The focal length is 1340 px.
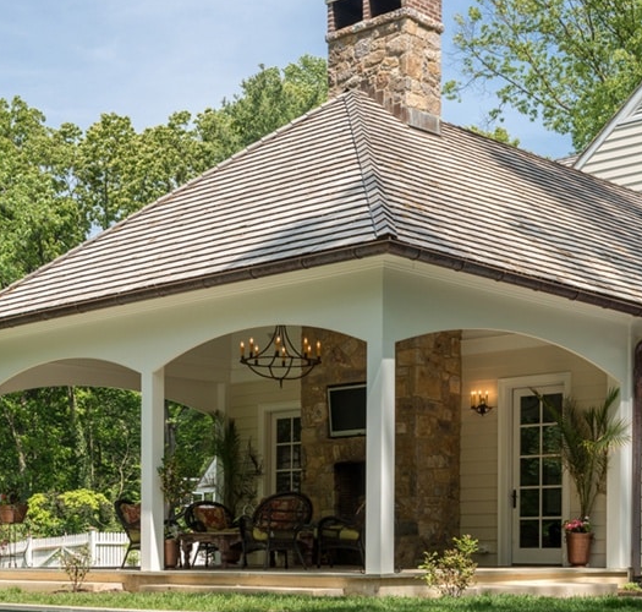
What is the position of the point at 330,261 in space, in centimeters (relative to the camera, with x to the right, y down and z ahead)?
(8, -38, 1147)

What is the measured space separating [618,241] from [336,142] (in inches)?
152

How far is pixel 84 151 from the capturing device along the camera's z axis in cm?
3409

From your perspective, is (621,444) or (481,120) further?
(481,120)

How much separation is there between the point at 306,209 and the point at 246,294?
102 cm

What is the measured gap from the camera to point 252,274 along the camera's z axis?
39.7 ft

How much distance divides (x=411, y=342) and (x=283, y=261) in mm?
3401

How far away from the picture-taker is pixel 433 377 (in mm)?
15152

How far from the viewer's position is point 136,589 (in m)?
13.2

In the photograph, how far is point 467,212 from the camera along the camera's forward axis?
13625mm

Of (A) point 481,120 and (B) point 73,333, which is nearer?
(B) point 73,333

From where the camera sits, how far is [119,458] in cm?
3384

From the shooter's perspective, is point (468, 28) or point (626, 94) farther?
point (468, 28)

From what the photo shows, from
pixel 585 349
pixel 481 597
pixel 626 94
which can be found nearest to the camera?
pixel 481 597

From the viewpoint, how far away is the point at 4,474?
31.4 m

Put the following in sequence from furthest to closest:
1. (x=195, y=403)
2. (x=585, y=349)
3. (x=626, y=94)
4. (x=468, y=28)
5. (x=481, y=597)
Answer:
(x=468, y=28) → (x=626, y=94) → (x=195, y=403) → (x=585, y=349) → (x=481, y=597)

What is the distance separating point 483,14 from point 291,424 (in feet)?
72.6

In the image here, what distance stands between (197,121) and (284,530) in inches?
1047

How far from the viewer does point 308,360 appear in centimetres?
1494

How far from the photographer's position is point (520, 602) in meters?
10.8

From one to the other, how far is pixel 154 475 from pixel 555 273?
14.6 feet

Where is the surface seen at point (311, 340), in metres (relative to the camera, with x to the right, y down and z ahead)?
(-0.12, 0.41, 15.91)

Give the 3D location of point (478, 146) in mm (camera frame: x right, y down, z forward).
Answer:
(2088, -2112, 17726)
